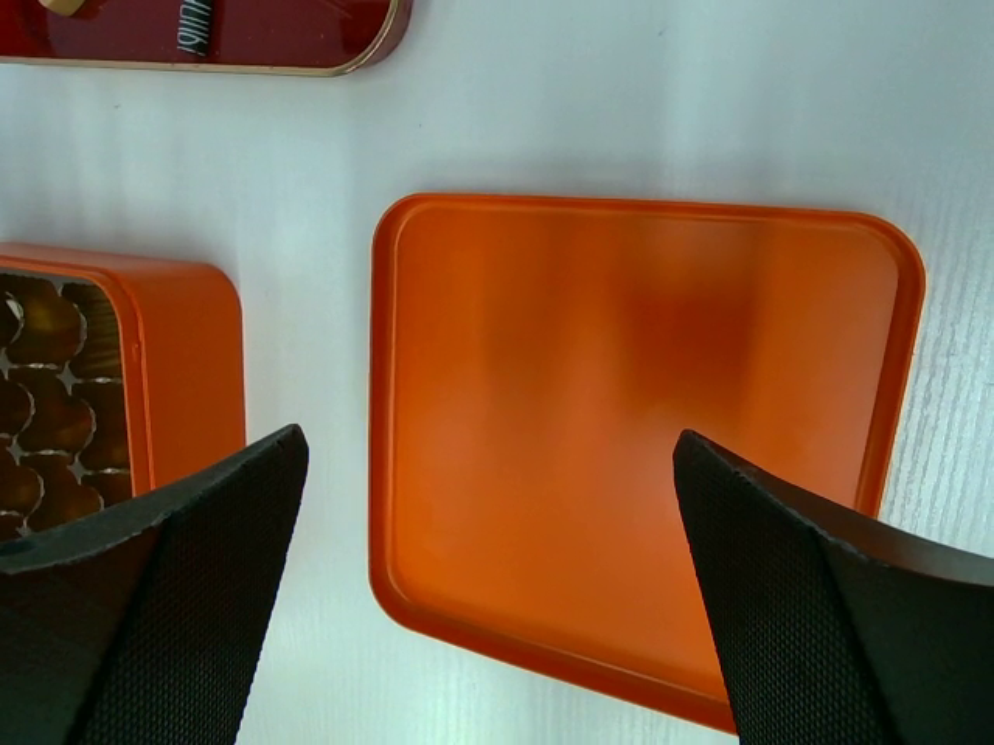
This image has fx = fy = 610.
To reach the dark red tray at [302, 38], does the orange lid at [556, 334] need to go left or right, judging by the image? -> left
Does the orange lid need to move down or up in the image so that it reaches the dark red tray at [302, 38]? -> up
